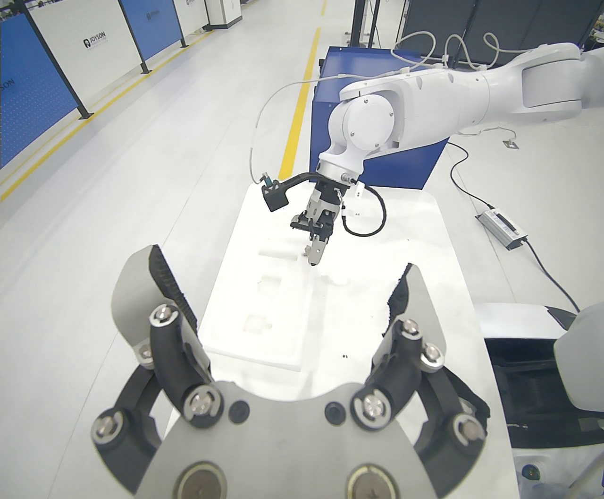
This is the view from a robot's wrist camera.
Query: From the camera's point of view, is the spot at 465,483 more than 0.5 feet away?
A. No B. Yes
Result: B
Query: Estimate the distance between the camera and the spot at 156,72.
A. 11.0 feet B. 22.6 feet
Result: A
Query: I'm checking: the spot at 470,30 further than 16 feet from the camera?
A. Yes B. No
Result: B
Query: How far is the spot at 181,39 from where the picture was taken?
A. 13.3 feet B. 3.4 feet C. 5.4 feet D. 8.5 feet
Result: A
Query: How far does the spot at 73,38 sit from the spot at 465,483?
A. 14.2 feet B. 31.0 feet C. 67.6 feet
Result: A
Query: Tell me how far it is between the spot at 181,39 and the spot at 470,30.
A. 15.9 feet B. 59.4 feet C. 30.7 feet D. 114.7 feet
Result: A
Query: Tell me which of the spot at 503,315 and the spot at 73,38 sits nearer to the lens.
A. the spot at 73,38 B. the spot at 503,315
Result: B
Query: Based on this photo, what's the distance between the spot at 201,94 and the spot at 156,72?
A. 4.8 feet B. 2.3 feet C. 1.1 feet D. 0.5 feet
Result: A
